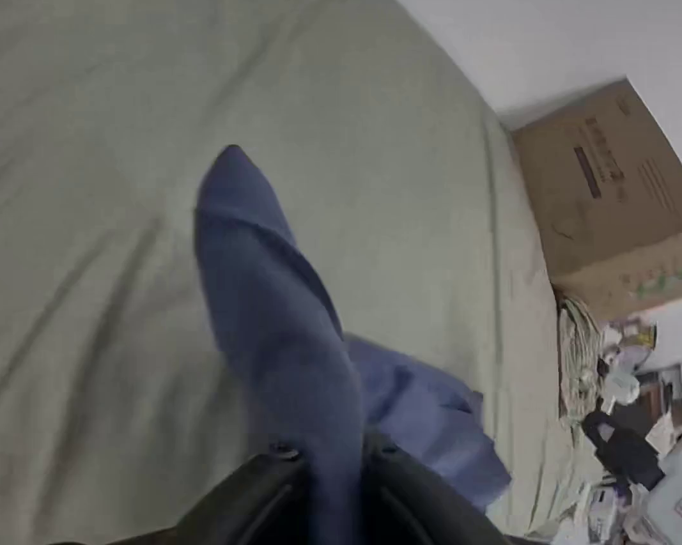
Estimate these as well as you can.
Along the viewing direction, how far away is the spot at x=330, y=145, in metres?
0.365
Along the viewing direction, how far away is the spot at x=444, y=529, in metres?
0.057
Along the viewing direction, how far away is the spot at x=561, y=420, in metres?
0.674
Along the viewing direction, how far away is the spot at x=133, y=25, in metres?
0.232
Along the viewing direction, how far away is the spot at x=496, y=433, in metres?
0.441
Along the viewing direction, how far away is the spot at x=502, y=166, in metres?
0.884
